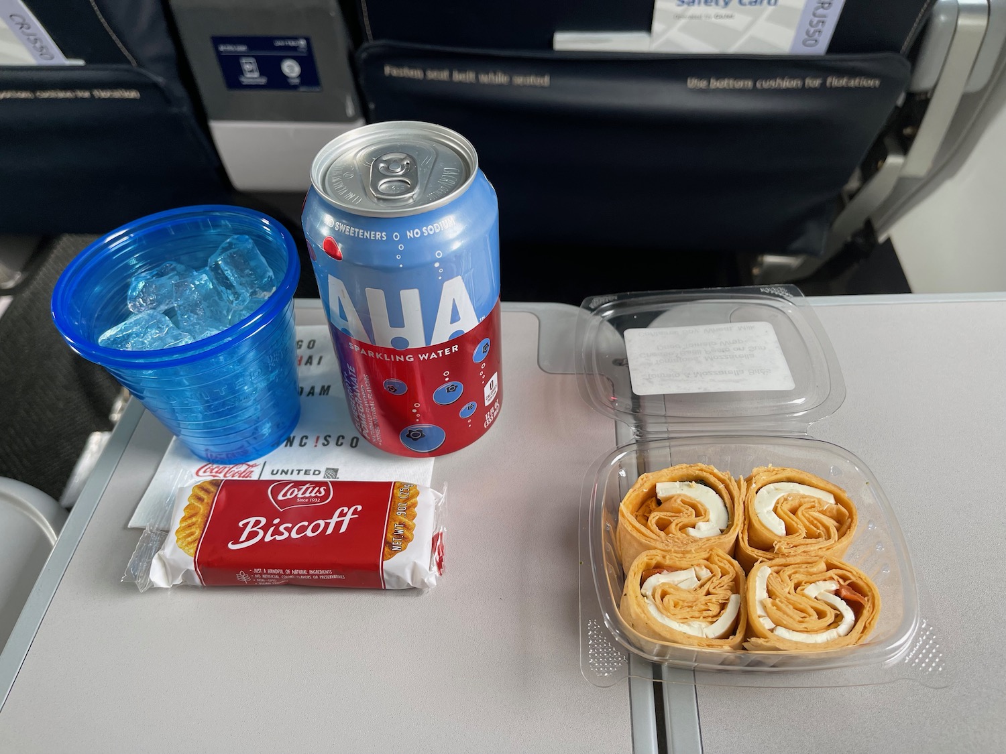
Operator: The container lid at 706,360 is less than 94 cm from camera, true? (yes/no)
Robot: Yes.
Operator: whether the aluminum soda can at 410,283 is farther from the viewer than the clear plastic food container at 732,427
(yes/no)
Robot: No.
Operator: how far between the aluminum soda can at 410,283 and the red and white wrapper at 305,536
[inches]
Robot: 4.0 in.
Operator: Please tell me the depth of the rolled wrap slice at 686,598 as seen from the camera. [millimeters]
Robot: 313 mm.
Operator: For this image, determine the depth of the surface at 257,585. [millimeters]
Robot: 342 mm.
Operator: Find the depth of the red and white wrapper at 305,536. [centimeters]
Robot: 33.8 cm.
